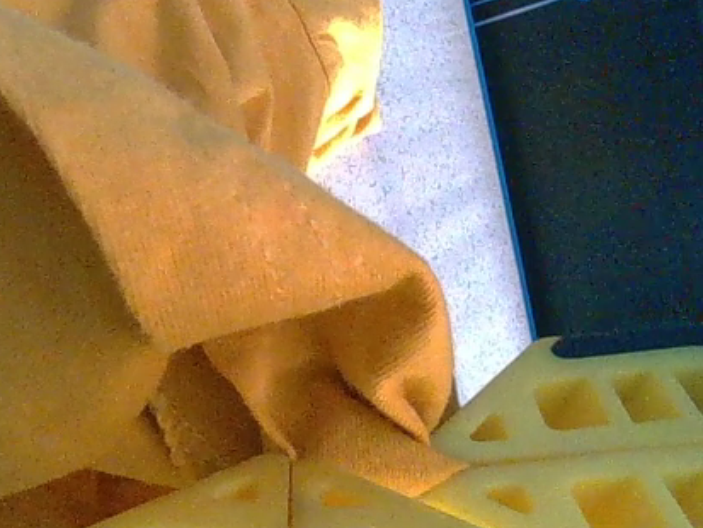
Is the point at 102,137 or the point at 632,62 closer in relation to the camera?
the point at 102,137

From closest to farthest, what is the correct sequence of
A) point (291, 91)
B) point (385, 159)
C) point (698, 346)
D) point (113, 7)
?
point (698, 346) → point (113, 7) → point (291, 91) → point (385, 159)

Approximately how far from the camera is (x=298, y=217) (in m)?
0.075

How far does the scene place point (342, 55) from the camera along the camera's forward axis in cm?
27.2

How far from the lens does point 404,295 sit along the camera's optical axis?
89 mm

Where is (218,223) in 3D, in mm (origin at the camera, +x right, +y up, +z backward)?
(-14, 4, -69)

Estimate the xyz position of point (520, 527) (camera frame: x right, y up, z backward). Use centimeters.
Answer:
(2.2, -3.5, -9.2)

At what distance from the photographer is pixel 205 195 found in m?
0.069

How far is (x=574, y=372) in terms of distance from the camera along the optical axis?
0.116 m

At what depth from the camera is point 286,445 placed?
9.3cm

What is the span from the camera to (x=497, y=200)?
1.951 ft

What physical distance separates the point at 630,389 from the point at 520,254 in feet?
1.782

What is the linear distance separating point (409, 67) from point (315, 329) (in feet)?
1.298

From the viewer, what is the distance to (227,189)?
7.0cm

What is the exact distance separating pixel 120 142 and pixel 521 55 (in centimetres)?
61.0

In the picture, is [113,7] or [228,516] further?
[113,7]

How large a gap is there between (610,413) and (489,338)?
43.0 cm

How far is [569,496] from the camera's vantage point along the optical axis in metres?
0.096

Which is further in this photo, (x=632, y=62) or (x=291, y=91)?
(x=632, y=62)

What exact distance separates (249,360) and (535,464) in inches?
1.76

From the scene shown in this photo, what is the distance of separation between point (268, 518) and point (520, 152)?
1.995 feet

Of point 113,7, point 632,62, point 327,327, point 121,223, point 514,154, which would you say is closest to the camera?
point 121,223

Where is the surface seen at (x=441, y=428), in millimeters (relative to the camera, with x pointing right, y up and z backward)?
(14, -26, -106)
